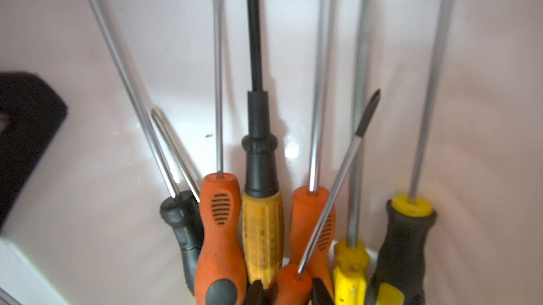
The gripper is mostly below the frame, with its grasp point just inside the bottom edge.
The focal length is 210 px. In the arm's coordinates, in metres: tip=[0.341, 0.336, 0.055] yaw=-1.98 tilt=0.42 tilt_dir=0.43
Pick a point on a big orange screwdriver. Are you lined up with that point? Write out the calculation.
Big orange screwdriver: at (290, 289)
Going straight down, the gripper lands at: (293, 290)
Gap right in the picture ≈ 0.000 m
Gap up in the picture ≈ 0.002 m
Picture right, in the arm's axes = (cos(yaw), sin(yaw)) = (cos(-1.98), sin(-1.98)) = (-0.398, -0.917)
Picture up, in the arm's axes = (-sin(yaw), cos(yaw)) = (0.917, -0.398)
Move = gap right · picture right + gap up · picture up = 0.000 · (-0.398, -0.917) + 0.002 · (0.917, -0.398) = (0.002, -0.001) m
Goal = tip + move = (0.341, 0.336) + (0.002, -0.001) = (0.343, 0.335) m
Distance to move = √(0.002² + (-0.001)²) = 0.002 m
Lined up (within 0.02 m)? 0.002 < 0.02, so yes
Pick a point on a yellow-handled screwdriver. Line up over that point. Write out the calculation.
Yellow-handled screwdriver: at (348, 288)
Going straight down, the gripper lands at: (293, 290)
Gap right in the picture ≈ 0.024 m
Gap up in the picture ≈ -0.007 m
Picture right, in the arm's axes = (cos(yaw), sin(yaw)) = (cos(-1.98), sin(-1.98)) = (-0.398, -0.917)
Picture up, in the arm's axes = (-sin(yaw), cos(yaw)) = (0.917, -0.398)
Move = gap right · picture right + gap up · picture up = 0.024 · (-0.398, -0.917) + (-0.007) · (0.917, -0.398) = (-0.016, -0.019) m
Goal = tip + move = (0.341, 0.336) + (-0.016, -0.019) = (0.325, 0.317) m
Distance to move = √((-0.016)² + (-0.019)²) = 0.025 m
Lined up before the move (within 0.02 m)? 0.025 ≥ 0.02, so no
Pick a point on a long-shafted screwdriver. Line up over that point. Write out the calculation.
Long-shafted screwdriver: at (394, 304)
Going straight down, the gripper lands at: (293, 290)
Gap right in the picture ≈ 0.044 m
Gap up in the picture ≈ -0.006 m
Picture right, in the arm's axes = (cos(yaw), sin(yaw)) = (cos(-1.98), sin(-1.98)) = (-0.398, -0.917)
Picture up, in the arm's axes = (-sin(yaw), cos(yaw)) = (0.917, -0.398)
Move = gap right · picture right + gap up · picture up = 0.044 · (-0.398, -0.917) + (-0.006) · (0.917, -0.398) = (-0.023, -0.038) m
Goal = tip + move = (0.341, 0.336) + (-0.023, -0.038) = (0.318, 0.298) m
Distance to move = √((-0.023)² + (-0.038)²) = 0.044 m
Lined up before the move (within 0.02 m)? 0.044 ≥ 0.02, so no
